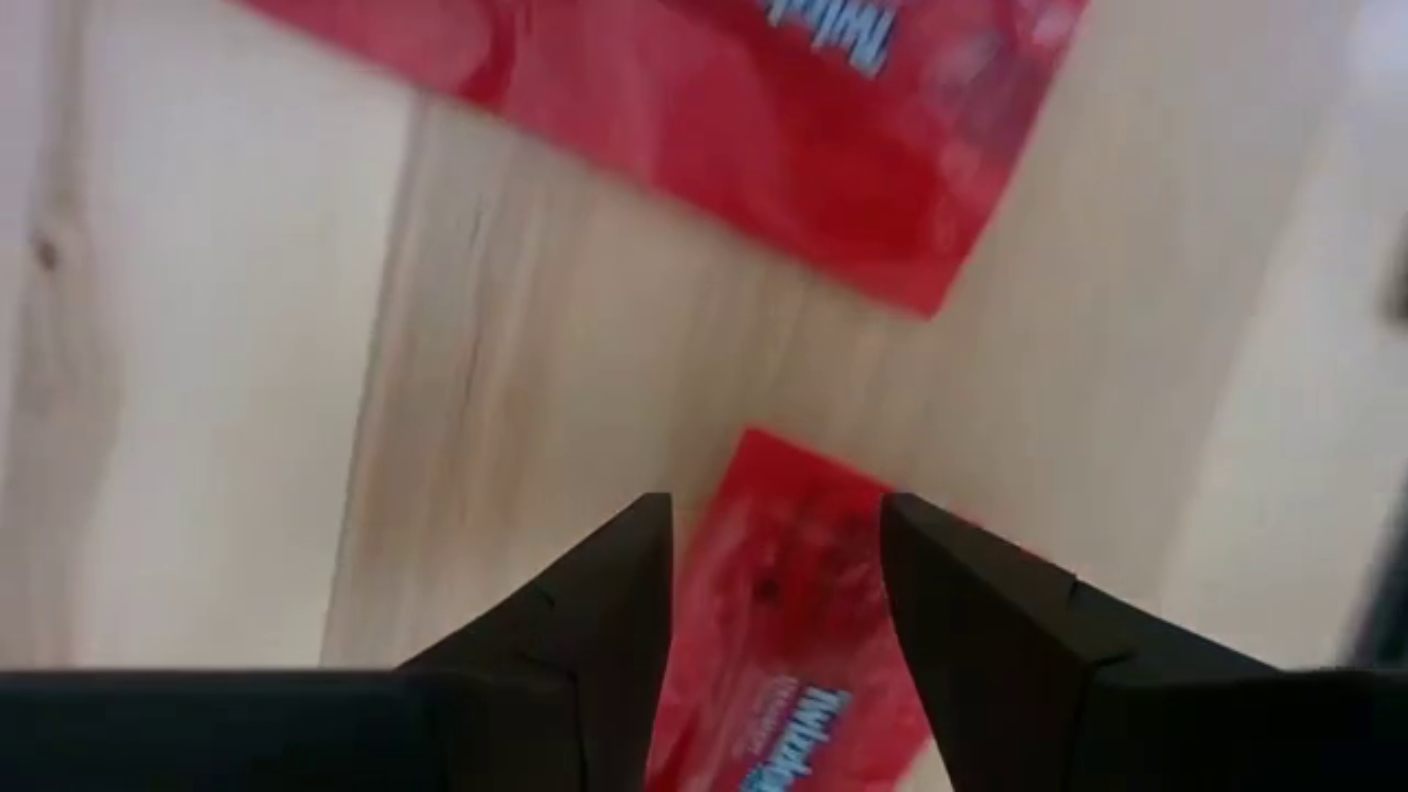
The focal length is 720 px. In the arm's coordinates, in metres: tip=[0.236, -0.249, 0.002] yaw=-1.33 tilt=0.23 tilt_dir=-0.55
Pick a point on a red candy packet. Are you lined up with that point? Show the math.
Red candy packet: at (788, 713)
Spot straight below the gripper: (764, 509)
Error right in the picture ≈ 0.004 m
Error up in the picture ≈ -0.036 m
Picture right, in the arm's axes = (cos(yaw), sin(yaw)) = (cos(-1.33), sin(-1.33)) = (0.238, -0.971)
Picture up, in the arm's axes = (-sin(yaw), cos(yaw)) = (0.971, 0.238)
Move = error right · picture right + error up · picture up = 0.004 · (0.238, -0.971) + (-0.036) · (0.971, 0.238) = (-0.034, -0.012) m
Goal = tip + move = (0.236, -0.249) + (-0.034, -0.012) = (0.202, -0.261) m
Distance to move = √((-0.034)² + (-0.012)²) = 0.036 m
Lined up (within 0.02 m)? 0.036 ≥ 0.02, so no
